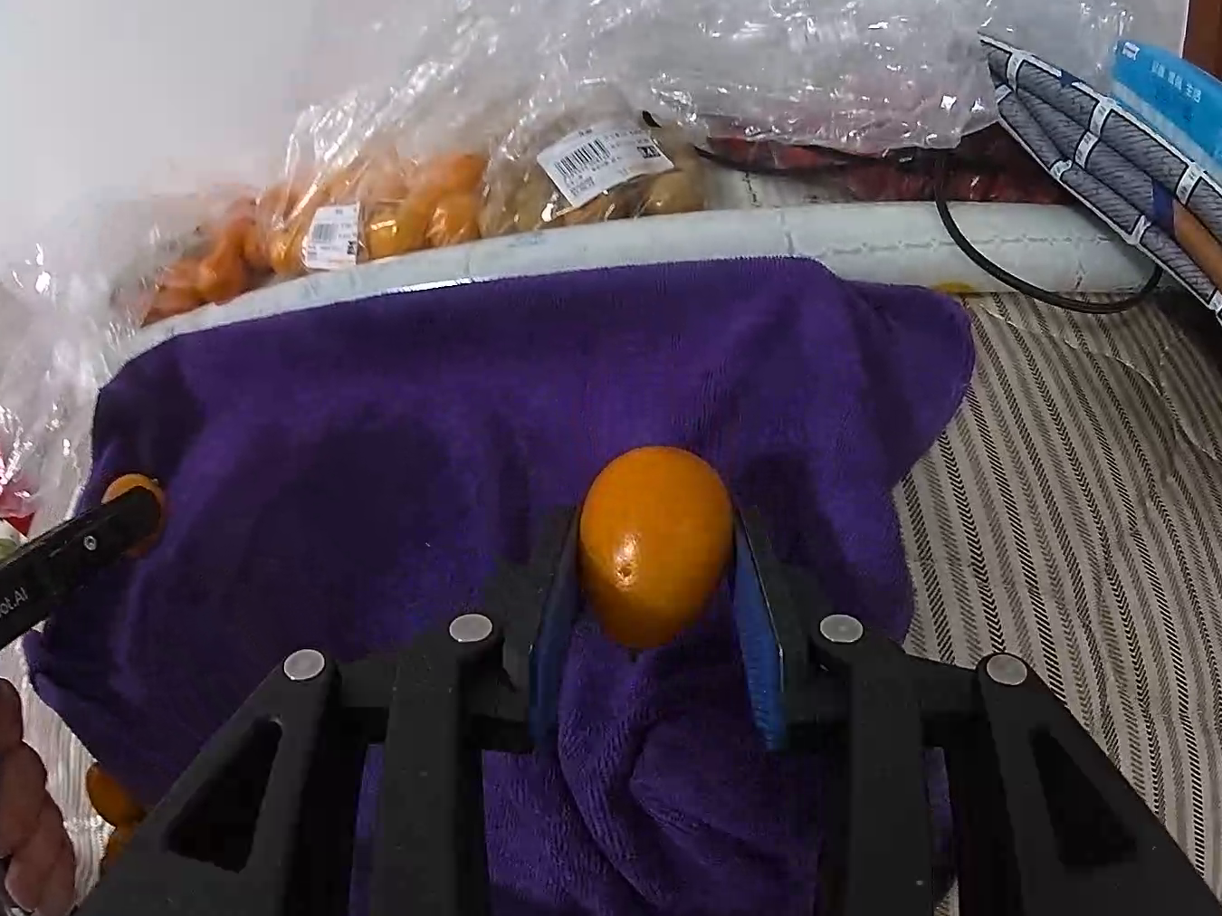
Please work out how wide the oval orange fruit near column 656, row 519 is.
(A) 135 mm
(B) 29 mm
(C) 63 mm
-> B
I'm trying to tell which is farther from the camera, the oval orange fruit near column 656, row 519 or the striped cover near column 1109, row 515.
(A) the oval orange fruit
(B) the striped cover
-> B
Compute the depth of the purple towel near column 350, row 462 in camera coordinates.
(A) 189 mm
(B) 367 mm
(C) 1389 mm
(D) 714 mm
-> A
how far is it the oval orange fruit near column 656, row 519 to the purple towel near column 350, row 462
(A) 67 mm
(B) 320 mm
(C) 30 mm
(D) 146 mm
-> D
